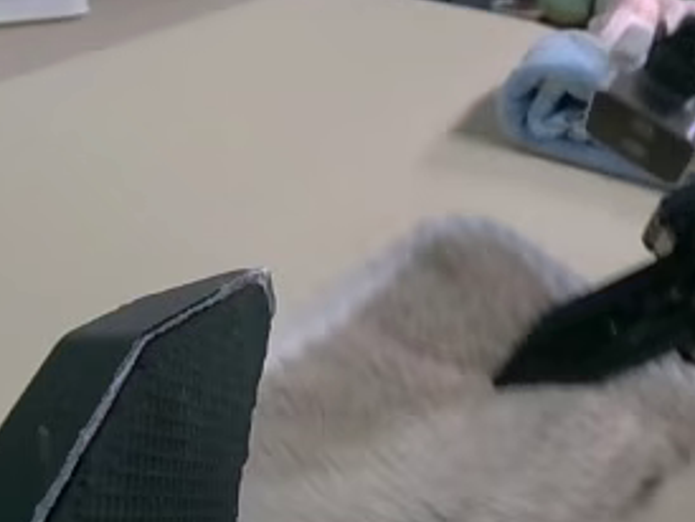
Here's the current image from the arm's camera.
Where in the image do you see any towel, and how far from the camera (in millimetres)?
Answer: 440,502, 241 mm
Distance of the spot at pixel 673,165 from the lens?
Answer: 299 mm, roughly.
